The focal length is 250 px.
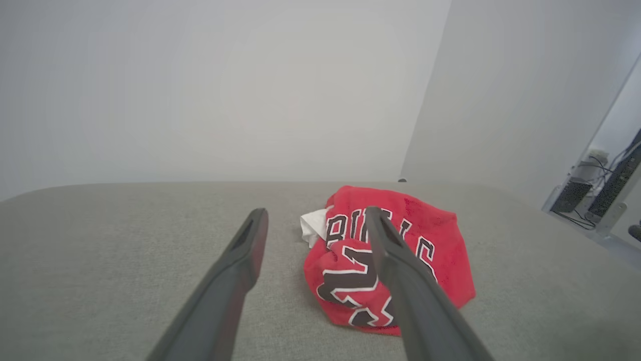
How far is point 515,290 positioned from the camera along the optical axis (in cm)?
28.4

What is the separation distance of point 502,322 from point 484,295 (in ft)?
0.10

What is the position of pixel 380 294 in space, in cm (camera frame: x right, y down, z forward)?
(5.0, 9.8, 19.9)

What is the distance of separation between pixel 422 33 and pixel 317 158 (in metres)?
0.44

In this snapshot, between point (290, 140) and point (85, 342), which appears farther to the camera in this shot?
point (290, 140)

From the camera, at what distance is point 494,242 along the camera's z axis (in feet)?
1.16

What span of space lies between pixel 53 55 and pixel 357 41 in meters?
0.63

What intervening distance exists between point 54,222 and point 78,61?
32.5 cm

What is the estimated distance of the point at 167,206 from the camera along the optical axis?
368 mm

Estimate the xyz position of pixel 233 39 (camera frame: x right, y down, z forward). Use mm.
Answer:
(-183, -286, 515)

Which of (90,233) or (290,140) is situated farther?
(290,140)

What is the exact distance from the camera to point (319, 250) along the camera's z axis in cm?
25.7

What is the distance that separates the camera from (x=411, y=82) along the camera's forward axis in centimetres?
69.9

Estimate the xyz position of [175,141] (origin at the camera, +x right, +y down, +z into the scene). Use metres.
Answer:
(-0.338, -0.075, 0.570)

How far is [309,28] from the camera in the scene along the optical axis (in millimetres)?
552

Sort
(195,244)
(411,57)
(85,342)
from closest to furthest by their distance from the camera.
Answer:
(85,342), (195,244), (411,57)

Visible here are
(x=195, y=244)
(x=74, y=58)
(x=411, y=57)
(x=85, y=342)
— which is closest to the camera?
(x=85, y=342)

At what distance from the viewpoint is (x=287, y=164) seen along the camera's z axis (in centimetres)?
69.3

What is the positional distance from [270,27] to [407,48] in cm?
36.1

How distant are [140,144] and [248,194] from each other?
337mm

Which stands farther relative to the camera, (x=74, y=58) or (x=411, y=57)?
(x=411, y=57)

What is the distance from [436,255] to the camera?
271 millimetres

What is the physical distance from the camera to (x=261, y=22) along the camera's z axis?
20.39 inches
